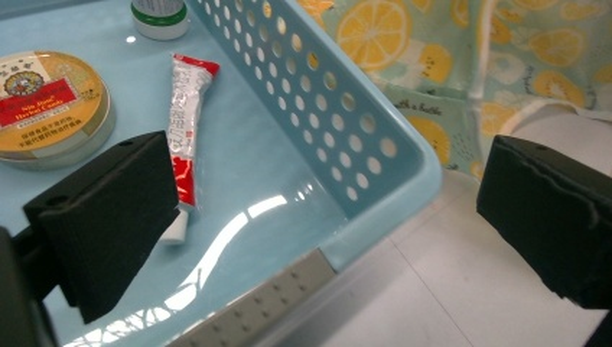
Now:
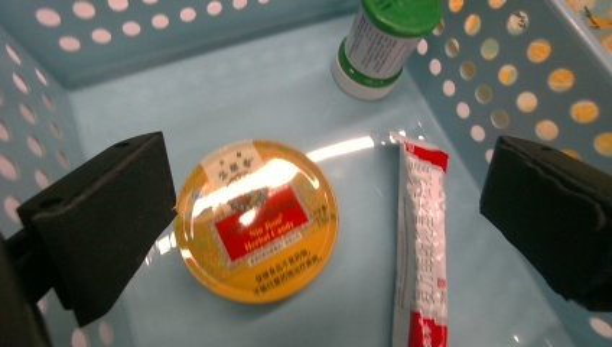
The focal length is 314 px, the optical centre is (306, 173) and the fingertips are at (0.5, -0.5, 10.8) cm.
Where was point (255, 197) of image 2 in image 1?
[31, 86]
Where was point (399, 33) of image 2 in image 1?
out of view
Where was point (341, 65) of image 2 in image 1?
[136, 16]
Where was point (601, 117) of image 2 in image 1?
out of view
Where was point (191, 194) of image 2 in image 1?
out of view
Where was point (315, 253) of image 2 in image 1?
[79, 118]
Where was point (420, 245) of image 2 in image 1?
[174, 111]
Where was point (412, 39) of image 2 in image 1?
out of view
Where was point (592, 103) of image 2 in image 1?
out of view
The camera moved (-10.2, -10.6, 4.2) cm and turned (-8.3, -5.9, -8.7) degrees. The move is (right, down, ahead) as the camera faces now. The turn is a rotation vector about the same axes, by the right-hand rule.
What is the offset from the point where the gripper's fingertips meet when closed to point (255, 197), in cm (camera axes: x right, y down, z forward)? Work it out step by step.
In image 1: (31, 86)
Lens distortion: small
With the camera's turn undone = (31, 86) rotated by (8.3, 5.9, 8.7) degrees = (88, 6)
Disparity in y = 6 - 197 = -191 px
Pixels from centre = 6 - 173 = -167 px
Depth = (focal length × move down - pixels from centre × move ahead) / disparity = (314 × (-10.6) - (-167) × 4.2) / (-191) = (-3328.4 - (-701.4)) / (-191) = -2627 / (-191) = 13.8 cm
Right of the camera = (x - centre x) × depth / focal length = (255 - 306) × 13.8 / 314 = -2.2 cm
Down from the camera = (y - centre y) × depth / focal length = (197 - 173) × 13.8 / 314 = 1.1 cm
Offset = (right, down, depth) - fingertips = (-2.2, 1.1, 13.8) - (0.5, -0.5, 10.8) = (-2.7, 1.6, 3.0) cm
Between the fingers? no
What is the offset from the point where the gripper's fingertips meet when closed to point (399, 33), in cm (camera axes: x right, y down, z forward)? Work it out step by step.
In image 1: out of view, so can't triangulate
Estimated depth ≈ 14.1 cm
Right of the camera = (x - centre x) × depth / focal length = (399 - 306) × 14.1 / 314 = 4.2 cm
Down from the camera = (y - centre y) × depth / focal length = (33 - 173) × 14.1 / 314 = -6.3 cm
Offset = (right, down, depth) - fingertips = (4.2, -6.3, 14.1) - (0.5, -0.5, 10.8) = (3.7, -5.8, 3.3) cm
Between the fingers? no
